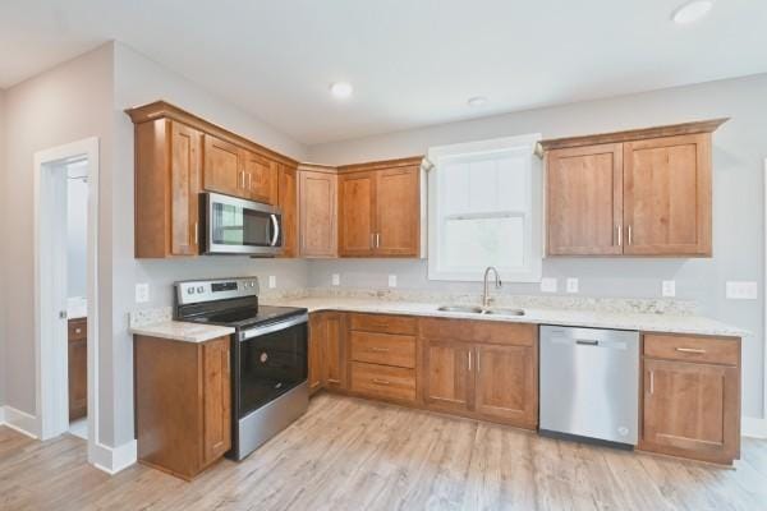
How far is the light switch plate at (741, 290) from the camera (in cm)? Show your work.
Edges: (725, 290), (757, 290)
Actual size ≈ 25.0 cm
Size in pixels = 757 − 725 = 32 px
Focal length ≈ 340 px
Distance = focal length × actual size ÷ size in pixels = 340 × 25.0 ÷ 32 = 265.6 cm
